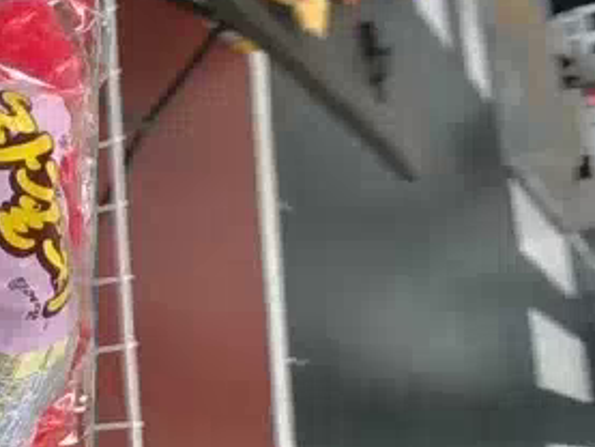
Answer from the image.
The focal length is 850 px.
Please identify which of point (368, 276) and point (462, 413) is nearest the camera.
Point (368, 276).
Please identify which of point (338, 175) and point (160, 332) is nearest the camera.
Point (160, 332).
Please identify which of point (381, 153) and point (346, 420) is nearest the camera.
Point (381, 153).
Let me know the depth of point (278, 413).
8.2 ft.
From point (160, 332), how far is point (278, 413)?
2.0 ft.
